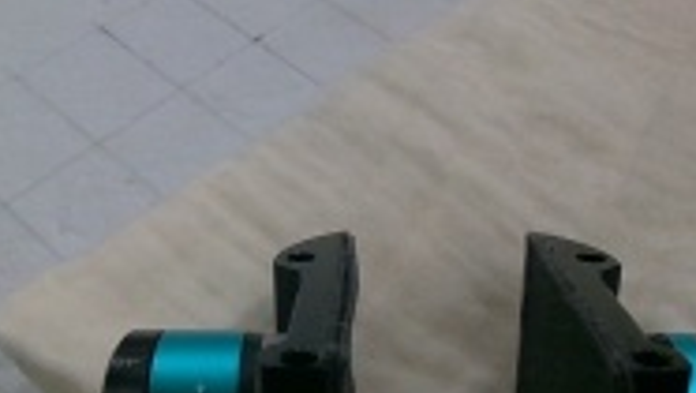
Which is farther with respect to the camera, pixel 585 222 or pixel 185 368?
pixel 585 222

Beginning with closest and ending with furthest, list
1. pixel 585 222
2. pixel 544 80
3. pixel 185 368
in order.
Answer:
pixel 185 368 → pixel 585 222 → pixel 544 80

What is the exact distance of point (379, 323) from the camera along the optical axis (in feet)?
0.337

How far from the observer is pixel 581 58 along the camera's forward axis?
14.2cm

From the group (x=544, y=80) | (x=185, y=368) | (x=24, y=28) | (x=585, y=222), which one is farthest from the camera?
(x=24, y=28)

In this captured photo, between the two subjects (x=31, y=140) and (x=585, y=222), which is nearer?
(x=585, y=222)

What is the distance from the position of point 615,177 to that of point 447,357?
1.64 inches

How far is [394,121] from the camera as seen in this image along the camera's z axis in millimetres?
132

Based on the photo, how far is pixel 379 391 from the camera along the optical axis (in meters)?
0.097

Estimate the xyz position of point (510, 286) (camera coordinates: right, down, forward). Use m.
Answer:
(0.022, 0.012, 0.107)

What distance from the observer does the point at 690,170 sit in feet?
0.398

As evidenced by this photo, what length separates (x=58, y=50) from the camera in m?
0.157

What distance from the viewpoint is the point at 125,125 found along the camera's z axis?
146mm

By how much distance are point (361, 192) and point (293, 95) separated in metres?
0.041

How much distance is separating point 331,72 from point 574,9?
1.85 inches

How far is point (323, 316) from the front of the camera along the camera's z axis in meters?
0.076

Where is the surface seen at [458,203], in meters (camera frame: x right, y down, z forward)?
(0.016, 0.001, 0.117)

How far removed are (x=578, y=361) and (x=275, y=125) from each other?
83mm

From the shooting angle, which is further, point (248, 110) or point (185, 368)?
point (248, 110)

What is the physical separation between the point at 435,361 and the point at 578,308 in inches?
1.01

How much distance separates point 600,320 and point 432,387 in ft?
0.091

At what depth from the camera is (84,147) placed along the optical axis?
142 mm

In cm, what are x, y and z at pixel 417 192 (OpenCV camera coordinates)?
(1.0, 0.0, 11.9)
